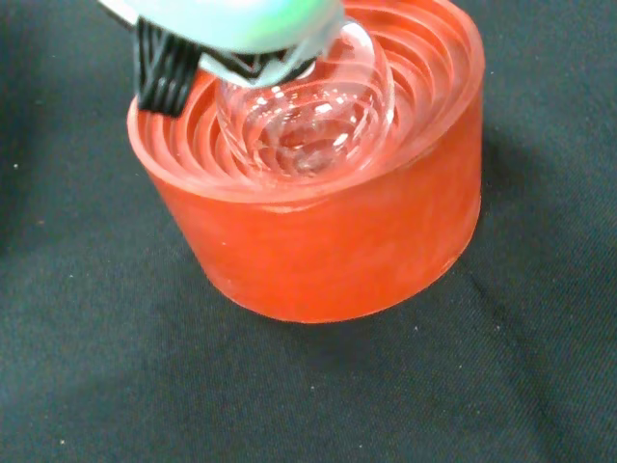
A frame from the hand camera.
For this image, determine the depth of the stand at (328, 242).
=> 137 millimeters.
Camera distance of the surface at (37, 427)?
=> 160 millimeters.
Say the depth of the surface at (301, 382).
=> 152 millimeters.
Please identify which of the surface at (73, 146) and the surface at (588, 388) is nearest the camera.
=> The surface at (588, 388).
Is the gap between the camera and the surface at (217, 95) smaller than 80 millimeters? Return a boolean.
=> False
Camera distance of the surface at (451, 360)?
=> 147 millimeters.
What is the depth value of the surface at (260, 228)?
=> 135 millimeters.
